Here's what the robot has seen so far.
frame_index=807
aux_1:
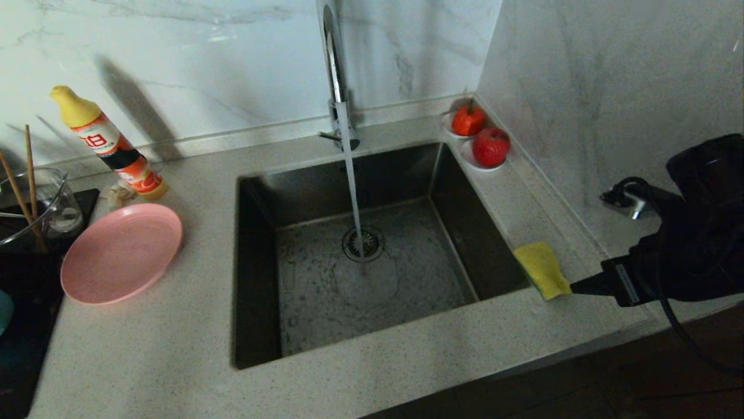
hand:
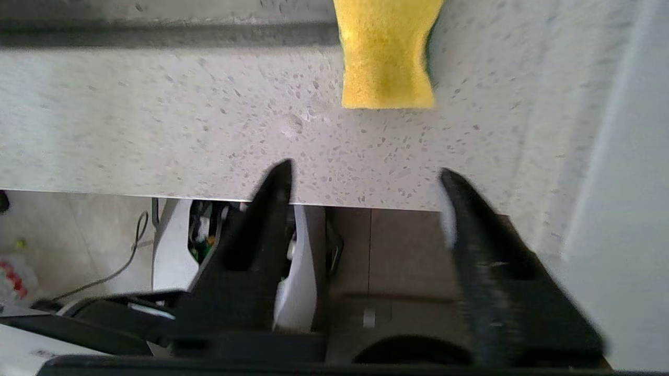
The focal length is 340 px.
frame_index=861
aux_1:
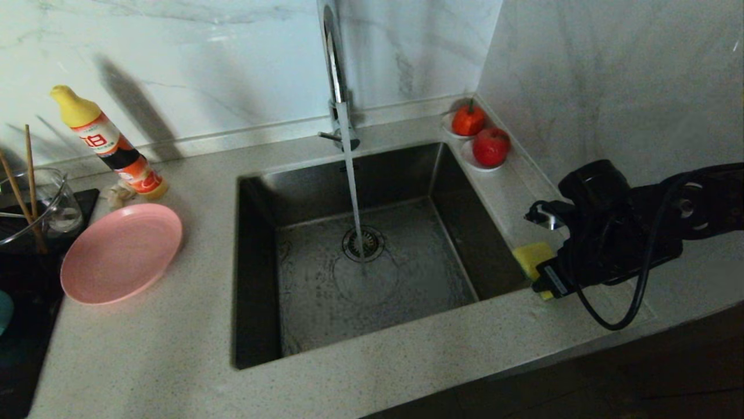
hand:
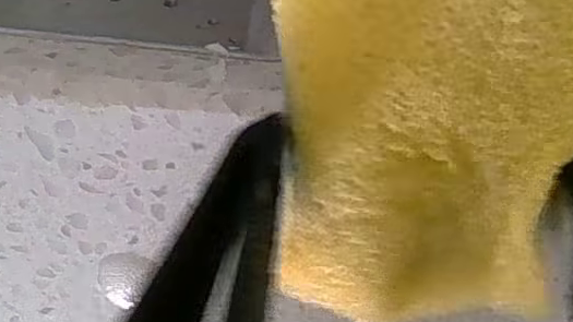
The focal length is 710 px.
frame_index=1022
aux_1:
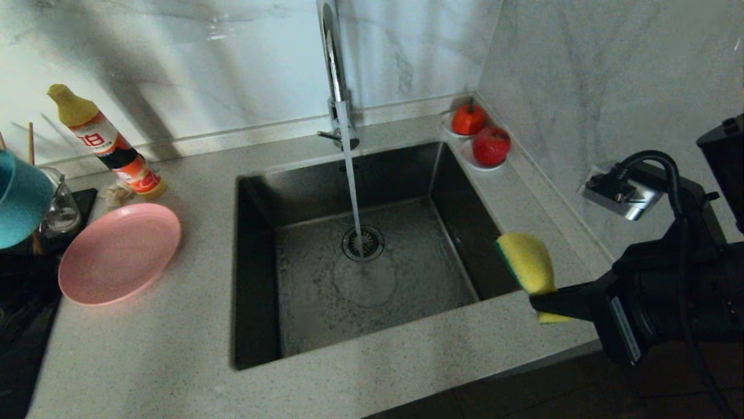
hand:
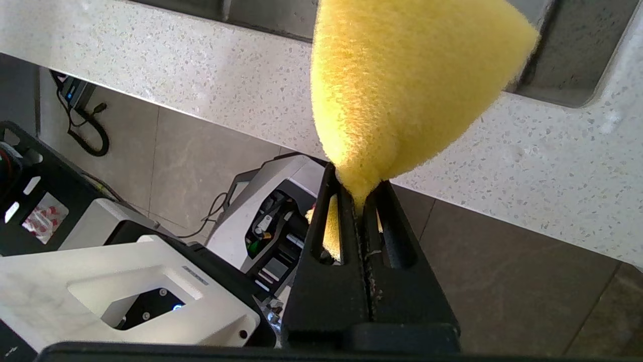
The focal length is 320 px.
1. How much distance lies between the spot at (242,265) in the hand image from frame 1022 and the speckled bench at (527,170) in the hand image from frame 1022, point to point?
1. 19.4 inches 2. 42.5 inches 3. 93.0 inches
2
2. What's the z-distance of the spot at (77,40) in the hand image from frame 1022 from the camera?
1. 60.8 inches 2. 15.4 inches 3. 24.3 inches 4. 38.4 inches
2
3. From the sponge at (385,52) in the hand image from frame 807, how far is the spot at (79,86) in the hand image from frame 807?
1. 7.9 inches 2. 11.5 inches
1
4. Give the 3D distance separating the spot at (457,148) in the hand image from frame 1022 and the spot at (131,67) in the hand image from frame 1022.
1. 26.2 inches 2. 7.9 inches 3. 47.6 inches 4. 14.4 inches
4
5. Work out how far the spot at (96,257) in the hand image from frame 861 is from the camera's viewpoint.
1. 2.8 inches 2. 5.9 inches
2
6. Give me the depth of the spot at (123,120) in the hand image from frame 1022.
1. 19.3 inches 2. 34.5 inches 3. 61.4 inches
3
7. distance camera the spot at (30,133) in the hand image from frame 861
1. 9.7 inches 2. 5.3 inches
2
